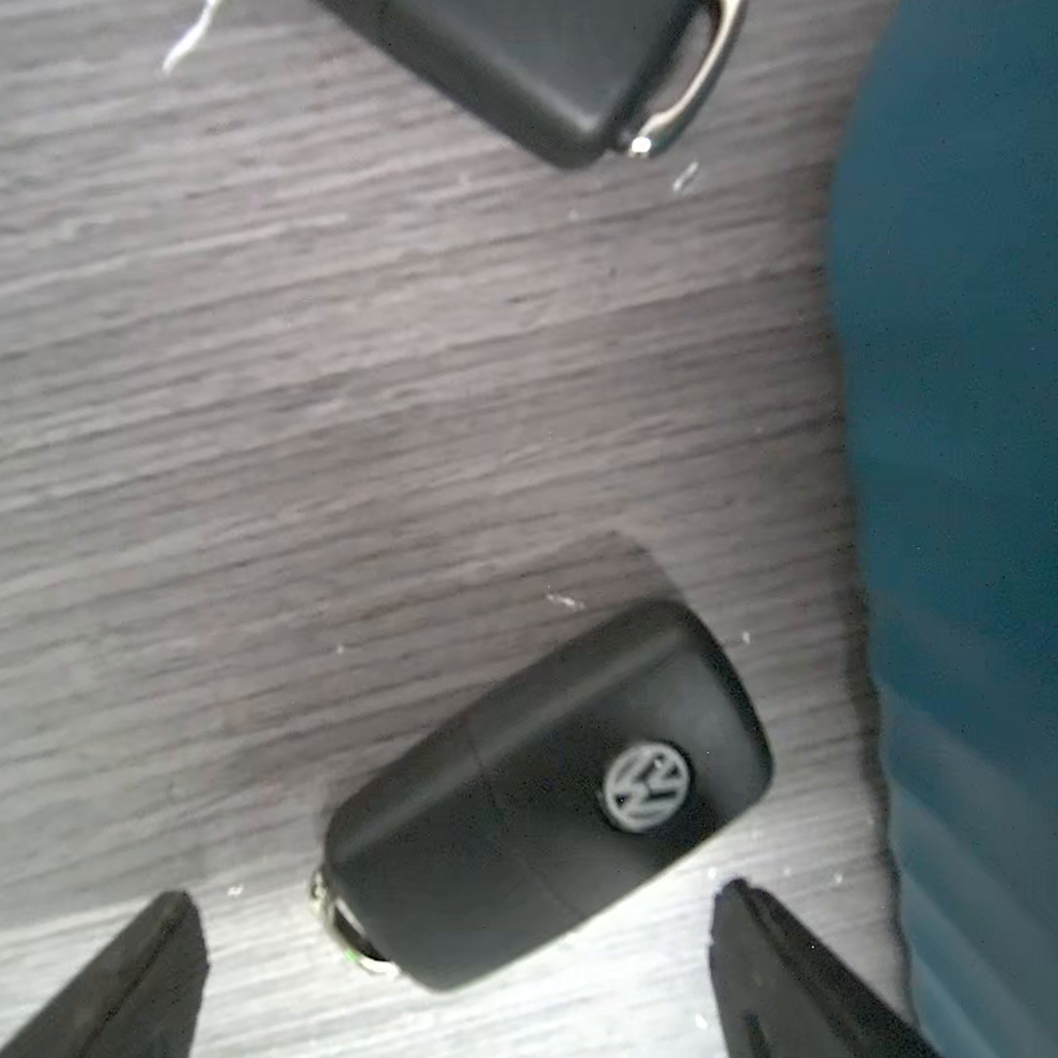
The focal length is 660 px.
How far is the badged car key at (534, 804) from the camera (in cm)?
9.4
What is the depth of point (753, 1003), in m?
0.09
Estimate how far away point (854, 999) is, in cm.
7.1
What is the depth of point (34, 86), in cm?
7.8
